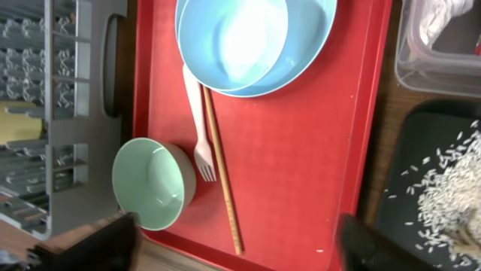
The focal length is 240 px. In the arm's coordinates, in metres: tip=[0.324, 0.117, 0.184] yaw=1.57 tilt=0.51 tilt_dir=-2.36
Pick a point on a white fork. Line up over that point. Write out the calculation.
White fork: pixel (203, 153)
Where the gripper would land: (301, 154)
Gap right in the picture ≈ -0.123 m
Gap up in the picture ≈ -0.005 m
Picture right, in the arm's axes = (cos(yaw), sin(yaw)) = (cos(1.57), sin(1.57)) = (0.001, 1.000)
Picture up, in the arm's axes = (-sin(yaw), cos(yaw)) = (-1.000, 0.001)
Move = gap right × picture right + gap up × picture up = -0.123 × (0.001, 1.000) + (-0.005) × (-1.000, 0.001) = (0.005, -0.123) m
Target = tip + move = (0.324, 0.117) + (0.005, -0.123) = (0.329, -0.006) m
Distance to move = √(0.005² + (-0.123)²) = 0.123 m
Already lined up (within 0.02 m)? 0.123 ≥ 0.02, so no
